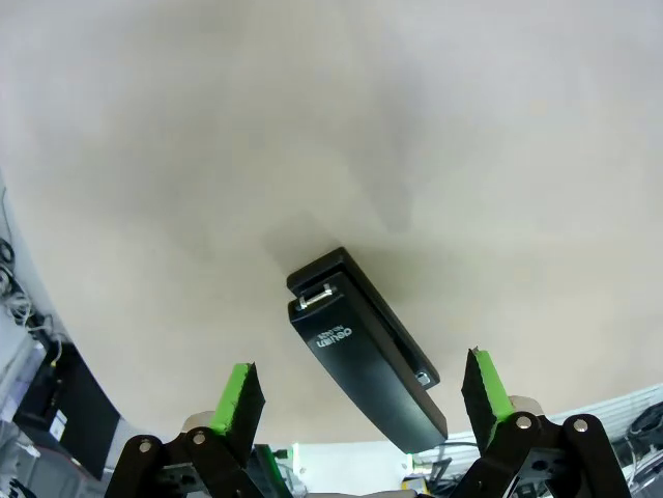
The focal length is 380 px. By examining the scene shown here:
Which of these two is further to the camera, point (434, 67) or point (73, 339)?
point (73, 339)

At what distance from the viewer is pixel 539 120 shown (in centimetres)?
14.2

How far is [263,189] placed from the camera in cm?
15.9

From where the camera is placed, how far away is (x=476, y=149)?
0.150 meters

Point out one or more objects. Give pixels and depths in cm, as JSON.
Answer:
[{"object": "small black stapler", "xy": [363, 348], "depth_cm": 15.7}]

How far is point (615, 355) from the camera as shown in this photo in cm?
24.4

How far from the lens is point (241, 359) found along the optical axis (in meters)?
0.219

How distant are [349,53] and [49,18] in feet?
0.441

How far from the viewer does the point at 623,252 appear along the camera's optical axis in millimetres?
184

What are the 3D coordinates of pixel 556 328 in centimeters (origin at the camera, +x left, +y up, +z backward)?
(-14.9, -4.8, -21.7)

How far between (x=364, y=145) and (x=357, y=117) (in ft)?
0.040

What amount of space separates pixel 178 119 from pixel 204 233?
55 millimetres

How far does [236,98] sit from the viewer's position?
0.448ft

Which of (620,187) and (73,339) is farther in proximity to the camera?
(73,339)

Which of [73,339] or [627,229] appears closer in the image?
[627,229]

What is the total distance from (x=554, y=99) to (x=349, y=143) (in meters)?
0.095

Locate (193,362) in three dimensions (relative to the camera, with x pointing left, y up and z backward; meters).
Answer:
(0.089, -0.068, -0.221)

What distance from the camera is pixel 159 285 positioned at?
186 mm
